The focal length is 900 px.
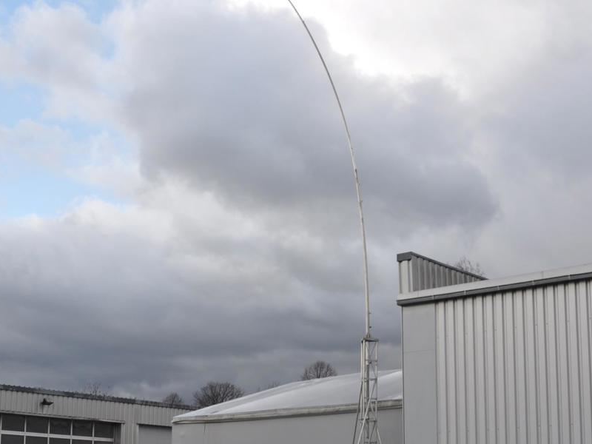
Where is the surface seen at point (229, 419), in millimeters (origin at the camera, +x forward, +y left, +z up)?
(26720, 1978, -5830)

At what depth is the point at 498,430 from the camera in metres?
18.7

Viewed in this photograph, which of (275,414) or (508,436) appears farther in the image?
(275,414)

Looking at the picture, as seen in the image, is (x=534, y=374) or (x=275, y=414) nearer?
(x=534, y=374)

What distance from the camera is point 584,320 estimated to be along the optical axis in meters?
17.9

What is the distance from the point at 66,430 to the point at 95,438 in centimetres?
164

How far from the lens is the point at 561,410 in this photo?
58.5 feet

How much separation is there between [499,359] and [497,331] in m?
0.59

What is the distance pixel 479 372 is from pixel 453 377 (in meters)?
0.69

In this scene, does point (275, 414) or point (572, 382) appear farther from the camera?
point (275, 414)

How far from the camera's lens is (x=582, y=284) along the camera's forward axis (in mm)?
18011

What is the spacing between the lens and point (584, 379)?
17.6 m

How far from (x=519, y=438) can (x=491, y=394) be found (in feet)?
3.68

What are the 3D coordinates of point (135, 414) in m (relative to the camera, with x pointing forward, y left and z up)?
(41.21, 7.29, -8.74)

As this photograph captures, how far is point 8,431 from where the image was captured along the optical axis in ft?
118

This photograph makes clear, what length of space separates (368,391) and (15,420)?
69.8ft

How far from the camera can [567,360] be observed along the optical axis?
17968 mm

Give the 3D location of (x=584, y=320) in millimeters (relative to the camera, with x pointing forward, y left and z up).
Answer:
(17839, -5737, -1947)

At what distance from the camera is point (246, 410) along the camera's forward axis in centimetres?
2657

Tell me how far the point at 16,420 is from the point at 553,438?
24.9 m

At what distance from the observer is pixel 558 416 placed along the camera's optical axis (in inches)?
703
